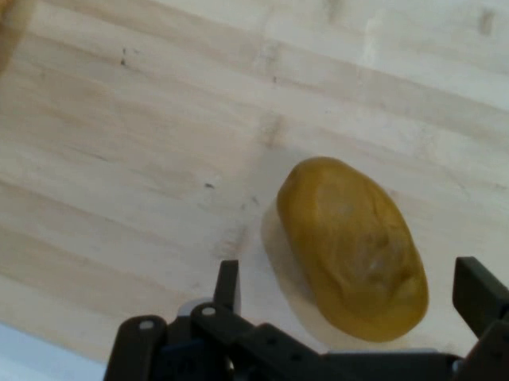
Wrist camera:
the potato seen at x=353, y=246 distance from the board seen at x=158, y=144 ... 13.7 cm
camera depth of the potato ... 21.3 cm
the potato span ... 9.3 cm
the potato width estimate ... 5.2 cm
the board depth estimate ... 28.8 cm
